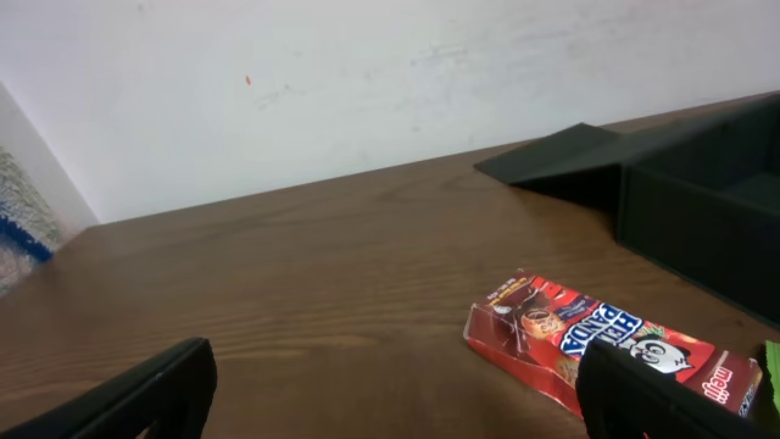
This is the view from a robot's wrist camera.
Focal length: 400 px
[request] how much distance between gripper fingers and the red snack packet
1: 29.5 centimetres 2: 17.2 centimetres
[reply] 2
